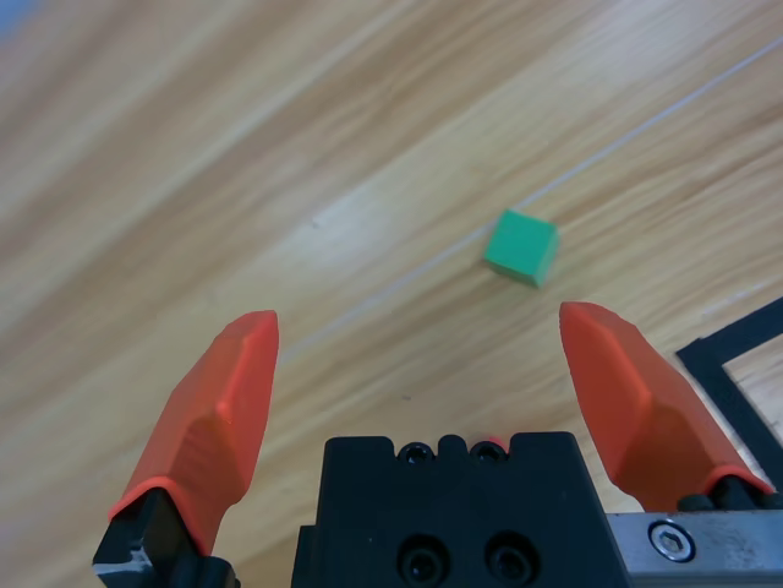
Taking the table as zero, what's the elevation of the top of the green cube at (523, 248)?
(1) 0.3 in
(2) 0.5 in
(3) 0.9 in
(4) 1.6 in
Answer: 4
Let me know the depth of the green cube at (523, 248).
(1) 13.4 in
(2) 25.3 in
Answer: 1
